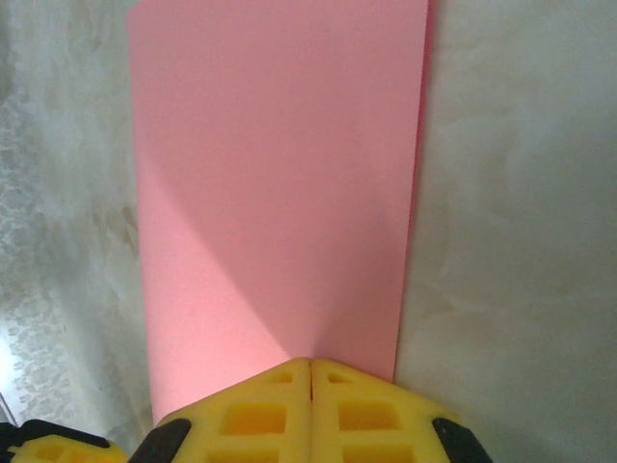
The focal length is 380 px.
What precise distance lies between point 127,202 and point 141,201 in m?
0.02

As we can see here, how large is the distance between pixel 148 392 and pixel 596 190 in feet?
0.59

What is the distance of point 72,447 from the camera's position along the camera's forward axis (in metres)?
0.17

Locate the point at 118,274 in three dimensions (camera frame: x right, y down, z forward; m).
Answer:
(-0.087, 0.018, 0.172)

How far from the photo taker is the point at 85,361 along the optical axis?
22.7 cm

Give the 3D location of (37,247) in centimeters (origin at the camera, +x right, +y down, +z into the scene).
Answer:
(-19.1, 0.8, 26.4)

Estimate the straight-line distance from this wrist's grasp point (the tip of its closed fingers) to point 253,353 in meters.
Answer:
0.02

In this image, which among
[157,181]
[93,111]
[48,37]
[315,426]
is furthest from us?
[48,37]

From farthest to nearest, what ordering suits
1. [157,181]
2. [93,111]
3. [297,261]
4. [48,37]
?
[48,37]
[93,111]
[157,181]
[297,261]

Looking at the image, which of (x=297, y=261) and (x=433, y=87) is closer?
(x=433, y=87)

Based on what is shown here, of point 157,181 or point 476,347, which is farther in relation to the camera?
point 157,181

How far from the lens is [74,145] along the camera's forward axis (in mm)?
184

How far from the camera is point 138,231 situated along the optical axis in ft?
0.49

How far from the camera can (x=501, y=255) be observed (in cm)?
6.2

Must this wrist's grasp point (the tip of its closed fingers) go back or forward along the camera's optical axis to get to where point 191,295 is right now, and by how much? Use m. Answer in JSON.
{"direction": "forward", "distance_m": 0.035}

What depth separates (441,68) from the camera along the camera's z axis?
64mm

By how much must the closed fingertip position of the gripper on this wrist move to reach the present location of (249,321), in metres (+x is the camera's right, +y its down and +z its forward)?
(-0.018, -0.011, 0.015)

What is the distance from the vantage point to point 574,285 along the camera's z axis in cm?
5.6

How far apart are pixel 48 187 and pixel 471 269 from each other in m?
0.25

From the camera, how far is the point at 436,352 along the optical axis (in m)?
0.07

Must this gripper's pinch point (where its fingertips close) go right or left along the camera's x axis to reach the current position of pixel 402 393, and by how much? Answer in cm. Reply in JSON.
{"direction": "right", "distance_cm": 1.7}

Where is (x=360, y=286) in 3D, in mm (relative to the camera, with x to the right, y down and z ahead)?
(11, 11, 80)

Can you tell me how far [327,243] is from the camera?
0.08m

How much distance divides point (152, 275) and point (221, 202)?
0.192ft

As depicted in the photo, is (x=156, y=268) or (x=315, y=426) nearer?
(x=315, y=426)

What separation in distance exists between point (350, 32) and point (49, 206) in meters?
0.23

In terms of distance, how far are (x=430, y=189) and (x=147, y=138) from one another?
10.2 cm
